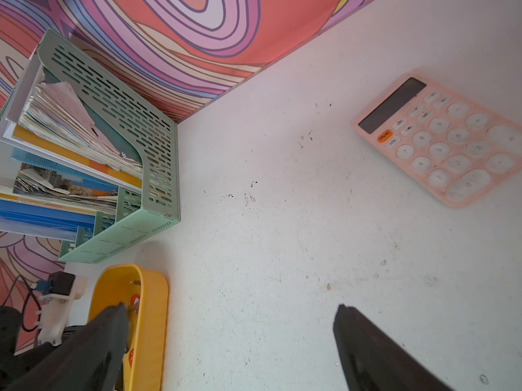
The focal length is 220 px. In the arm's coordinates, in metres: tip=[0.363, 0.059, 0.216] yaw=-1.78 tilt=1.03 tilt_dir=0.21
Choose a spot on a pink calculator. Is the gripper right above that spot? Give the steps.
Pink calculator: at (461, 148)
Spot straight below the gripper: (334, 311)
Offset right in the picture ≈ 0.151 m
Offset up in the picture ≈ 0.143 m
Picture right, in the arm's axes = (cos(yaw), sin(yaw)) = (cos(-1.78), sin(-1.78)) = (-0.208, -0.978)
Picture up, in the arm's axes = (-sin(yaw), cos(yaw)) = (0.978, -0.208)
Move = offset right · picture right + offset up · picture up = 0.151 · (-0.208, -0.978) + 0.143 · (0.978, -0.208) = (0.108, -0.177) m
Target = tip + move = (0.363, 0.059) + (0.108, -0.177) = (0.471, -0.118) m
Distance to move = √(0.108² + (-0.177)²) = 0.207 m
Lined up (within 0.02 m)? 0.207 ≥ 0.02, so no
